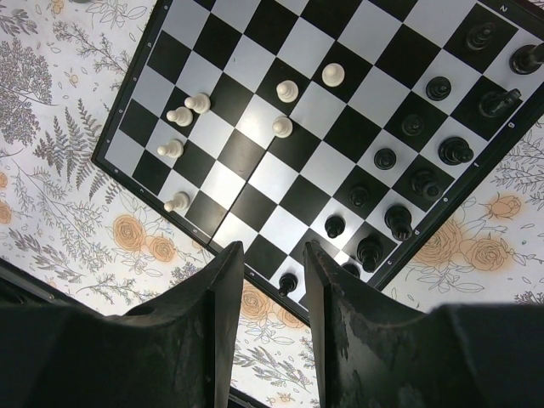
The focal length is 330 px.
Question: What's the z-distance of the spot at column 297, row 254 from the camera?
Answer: I'd estimate 11.2 inches.

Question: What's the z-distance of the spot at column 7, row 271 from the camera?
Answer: I'd estimate 16.1 inches.

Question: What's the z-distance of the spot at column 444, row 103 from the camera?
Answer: I'd estimate 9.0 inches.

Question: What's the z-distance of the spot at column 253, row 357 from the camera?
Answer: I'd estimate 13.4 inches.

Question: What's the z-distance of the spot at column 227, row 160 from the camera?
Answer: I'd estimate 11.0 inches.

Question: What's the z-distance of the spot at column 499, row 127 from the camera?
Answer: I'd estimate 8.8 inches.

